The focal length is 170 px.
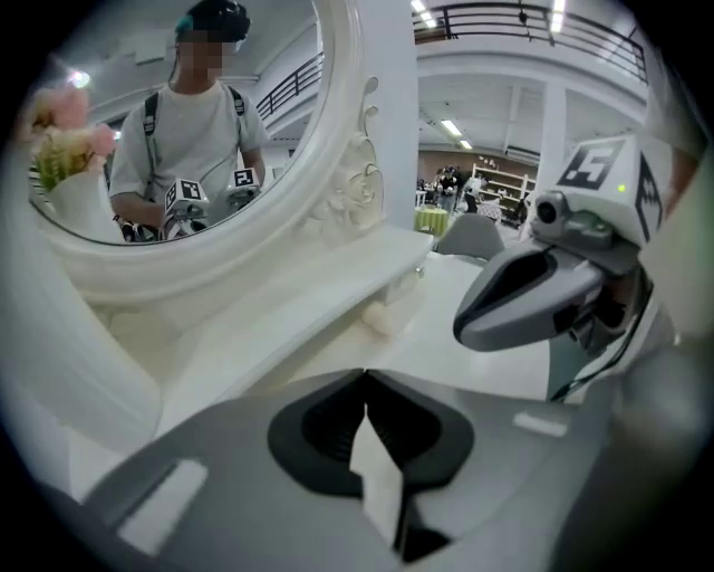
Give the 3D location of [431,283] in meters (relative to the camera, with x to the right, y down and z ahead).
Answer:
(0.163, -0.004, 0.368)

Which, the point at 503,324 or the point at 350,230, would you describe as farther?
the point at 350,230

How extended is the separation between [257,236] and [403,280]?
24.6 cm

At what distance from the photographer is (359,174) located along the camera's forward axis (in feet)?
0.908

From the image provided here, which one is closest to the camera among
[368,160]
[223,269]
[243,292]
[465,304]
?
[465,304]

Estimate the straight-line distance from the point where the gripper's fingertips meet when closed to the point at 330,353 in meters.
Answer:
0.143

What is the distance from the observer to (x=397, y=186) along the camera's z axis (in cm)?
44.5

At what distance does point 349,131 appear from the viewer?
21.9 centimetres

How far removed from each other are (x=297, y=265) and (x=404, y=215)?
441mm

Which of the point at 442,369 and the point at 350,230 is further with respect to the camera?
the point at 350,230

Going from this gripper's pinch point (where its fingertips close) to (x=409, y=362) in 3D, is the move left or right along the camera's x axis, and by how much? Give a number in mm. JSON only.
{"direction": "right", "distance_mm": 62}

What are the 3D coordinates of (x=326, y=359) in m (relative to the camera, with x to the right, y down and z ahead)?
(-0.048, 0.106, 0.227)

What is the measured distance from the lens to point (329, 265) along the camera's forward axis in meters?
0.268

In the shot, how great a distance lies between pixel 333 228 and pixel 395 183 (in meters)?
0.275

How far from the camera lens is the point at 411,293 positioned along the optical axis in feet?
1.122

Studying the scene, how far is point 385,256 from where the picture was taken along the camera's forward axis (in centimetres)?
28.6

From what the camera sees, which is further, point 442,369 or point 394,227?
point 394,227

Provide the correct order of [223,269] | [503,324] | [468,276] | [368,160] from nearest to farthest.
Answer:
[503,324]
[223,269]
[368,160]
[468,276]

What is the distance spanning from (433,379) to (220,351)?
0.826 feet

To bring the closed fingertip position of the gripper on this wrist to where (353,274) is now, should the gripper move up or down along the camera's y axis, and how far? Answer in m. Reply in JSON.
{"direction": "up", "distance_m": 0.069}

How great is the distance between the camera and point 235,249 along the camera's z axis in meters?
0.165

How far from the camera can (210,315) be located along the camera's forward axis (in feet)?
0.554

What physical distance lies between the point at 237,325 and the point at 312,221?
18.2cm

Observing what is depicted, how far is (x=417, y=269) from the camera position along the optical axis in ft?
1.084

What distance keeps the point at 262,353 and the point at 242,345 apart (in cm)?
2.8

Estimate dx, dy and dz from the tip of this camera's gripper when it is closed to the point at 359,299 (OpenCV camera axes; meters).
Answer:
(-0.008, -0.035, 0.098)

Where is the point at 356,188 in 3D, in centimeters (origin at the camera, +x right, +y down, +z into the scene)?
(-0.7, -17.4, 27.7)
